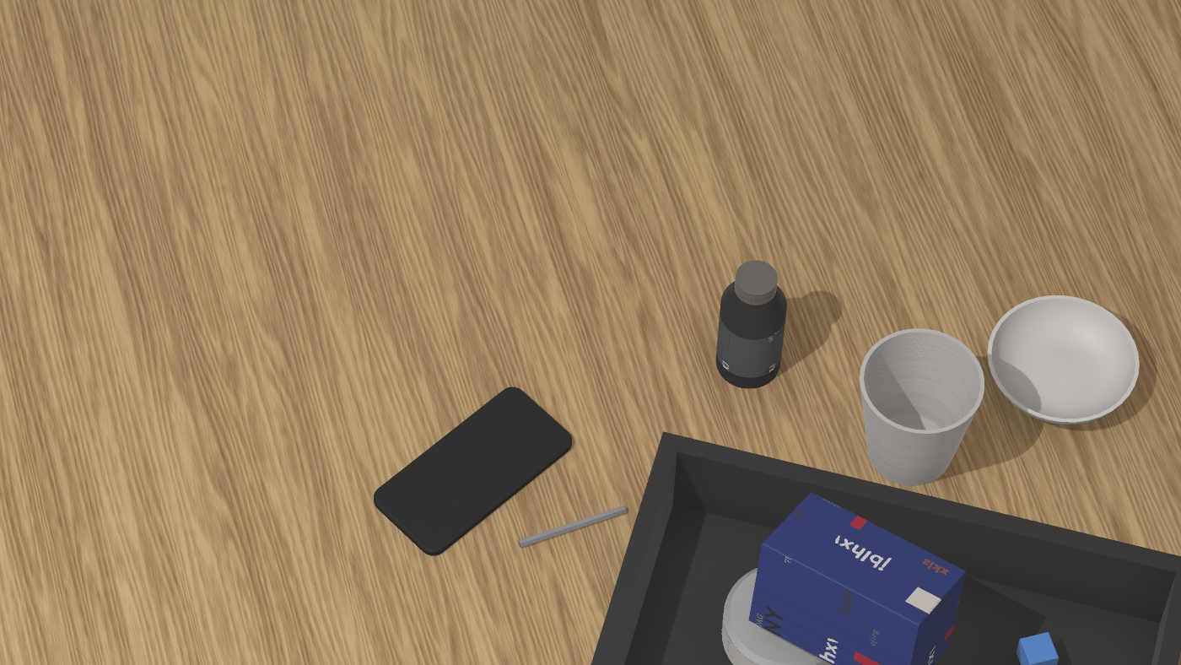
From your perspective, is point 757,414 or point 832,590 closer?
point 832,590

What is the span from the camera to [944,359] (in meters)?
2.422

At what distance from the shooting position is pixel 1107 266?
2.556 metres

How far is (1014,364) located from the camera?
8.199 ft

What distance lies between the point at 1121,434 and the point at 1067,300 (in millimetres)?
109

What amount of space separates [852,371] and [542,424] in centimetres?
23.4

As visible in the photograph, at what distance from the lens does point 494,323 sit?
2.518 m

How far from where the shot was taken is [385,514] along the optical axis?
7.941 ft

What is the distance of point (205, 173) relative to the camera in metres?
2.590

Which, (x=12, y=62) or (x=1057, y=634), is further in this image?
(x=12, y=62)

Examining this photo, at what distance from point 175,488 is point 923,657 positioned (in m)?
0.556

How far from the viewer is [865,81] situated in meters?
2.649

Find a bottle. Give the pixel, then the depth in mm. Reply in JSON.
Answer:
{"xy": [751, 327], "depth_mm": 2425}

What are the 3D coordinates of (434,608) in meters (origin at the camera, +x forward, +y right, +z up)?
(2.385, -0.110, -0.194)

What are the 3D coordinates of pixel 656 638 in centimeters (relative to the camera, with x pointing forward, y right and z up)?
(237.1, 4.6, -21.3)

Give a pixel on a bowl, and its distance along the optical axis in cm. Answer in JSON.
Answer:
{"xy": [1063, 359], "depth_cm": 250.4}

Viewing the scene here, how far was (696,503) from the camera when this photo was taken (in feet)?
7.945

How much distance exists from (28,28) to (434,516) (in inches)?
21.82
